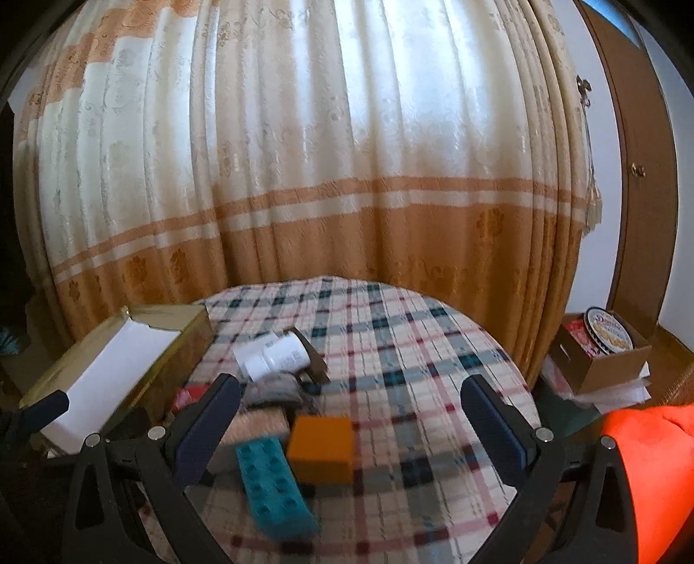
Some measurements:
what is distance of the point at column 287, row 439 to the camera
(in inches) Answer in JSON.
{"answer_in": 6.4}
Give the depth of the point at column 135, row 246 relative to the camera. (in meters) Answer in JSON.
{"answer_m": 0.551}
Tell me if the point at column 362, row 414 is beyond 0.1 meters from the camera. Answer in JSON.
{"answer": true}
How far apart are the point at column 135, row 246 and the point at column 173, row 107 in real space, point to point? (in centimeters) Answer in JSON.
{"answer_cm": 38.3}
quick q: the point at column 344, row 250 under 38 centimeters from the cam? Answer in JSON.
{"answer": false}
